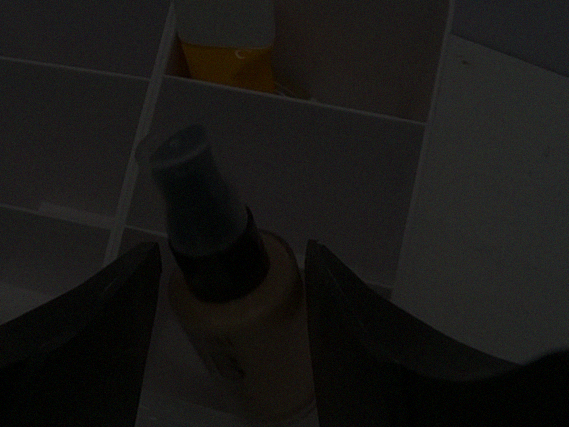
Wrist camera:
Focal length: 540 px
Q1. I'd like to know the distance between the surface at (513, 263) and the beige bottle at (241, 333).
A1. Approximately 19.3 cm

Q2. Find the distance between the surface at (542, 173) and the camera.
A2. Approximately 30.8 cm

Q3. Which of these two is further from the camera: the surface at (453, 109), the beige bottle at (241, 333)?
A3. The surface at (453, 109)

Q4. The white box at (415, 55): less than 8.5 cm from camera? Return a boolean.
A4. False

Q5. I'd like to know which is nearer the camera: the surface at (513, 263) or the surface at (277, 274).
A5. The surface at (277, 274)

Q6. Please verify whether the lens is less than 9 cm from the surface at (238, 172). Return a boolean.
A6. False

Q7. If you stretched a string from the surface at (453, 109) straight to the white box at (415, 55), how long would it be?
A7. Approximately 13.6 cm

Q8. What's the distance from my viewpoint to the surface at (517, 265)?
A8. Approximately 27.8 cm

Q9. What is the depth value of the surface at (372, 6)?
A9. Approximately 19.6 cm

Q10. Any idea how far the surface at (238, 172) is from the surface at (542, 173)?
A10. Approximately 19.0 cm

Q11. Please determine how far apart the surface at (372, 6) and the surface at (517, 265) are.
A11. Approximately 15.7 cm

